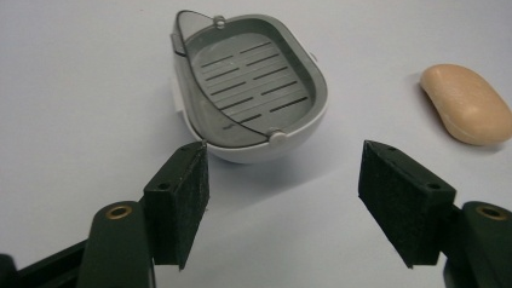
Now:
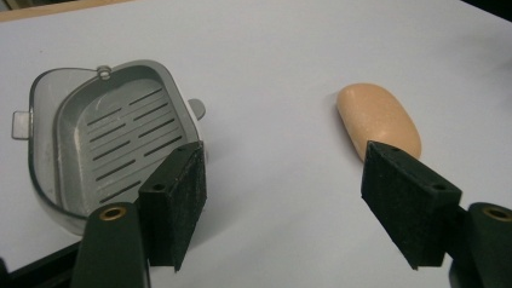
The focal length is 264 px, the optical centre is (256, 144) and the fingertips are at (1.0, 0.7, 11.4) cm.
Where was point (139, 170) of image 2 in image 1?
[258, 105]
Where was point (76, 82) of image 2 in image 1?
[196, 28]
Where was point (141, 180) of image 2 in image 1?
[261, 114]
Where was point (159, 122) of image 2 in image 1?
[272, 69]
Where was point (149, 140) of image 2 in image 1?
[264, 83]
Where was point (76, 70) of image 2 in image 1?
[199, 16]
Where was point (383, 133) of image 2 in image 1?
[474, 109]
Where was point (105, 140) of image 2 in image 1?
[221, 80]
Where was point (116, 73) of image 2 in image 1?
[231, 24]
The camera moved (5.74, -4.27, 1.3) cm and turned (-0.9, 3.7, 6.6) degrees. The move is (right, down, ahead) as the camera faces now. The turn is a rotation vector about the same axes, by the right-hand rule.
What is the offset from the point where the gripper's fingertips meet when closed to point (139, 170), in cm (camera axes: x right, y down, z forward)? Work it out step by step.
Same point in image 1: (258, 105)
Lens distortion: small
Corrected for the turn = (258, 105) rotated by (0.9, -3.7, -6.6) degrees = (236, 102)
Shift in x = 236 - 139 = 97 px
Pixels from centre = 236 - 256 = -20 px
Depth = (focal length × move right - pixels from centre × move ahead) / shift = (264 × 5.74 - (-20) × 1.3) / 97 = (1515.36 - (-26)) / 97 = 1541.36 / 97 = 15.9 cm
Right of the camera = (x - centre x) × depth / focal length = (139 - 256) × 15.9 / 264 = -7.0 cm
Down from the camera = (y - centre y) × depth / focal length = (170 - 144) × 15.9 / 264 = 1.6 cm
Offset = (right, down, depth) - fingertips = (-7.0, 1.6, 15.9) - (1.0, 0.7, 11.4) = (-8.0, 0.9, 4.5) cm
Between the fingers? no
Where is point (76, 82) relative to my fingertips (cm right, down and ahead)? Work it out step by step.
Same point in image 1: (196, 28)
Lens distortion: small
Corrected for the turn = (196, 28) rotated by (0.9, -3.7, -6.6) degrees = (164, 30)
Shift in x = 164 - 76 = 88 px
Pixels from centre = 164 - 256 = -92 px
Depth = (focal length × move right - pixels from centre × move ahead) / shift = (264 × 5.74 - (-92) × 1.3) / 88 = (1515.36 - (-119.6)) / 88 = 1634.96 / 88 = 18.6 cm
Right of the camera = (x - centre x) × depth / focal length = (76 - 256) × 18.6 / 264 = -12.7 cm
Down from the camera = (y - centre y) × depth / focal length = (82 - 144) × 18.6 / 264 = -4.4 cm
Offset = (right, down, depth) - fingertips = (-12.7, -4.4, 18.6) - (1.0, 0.7, 11.4) = (-13.7, -5.1, 7.2) cm
Between the fingers? no
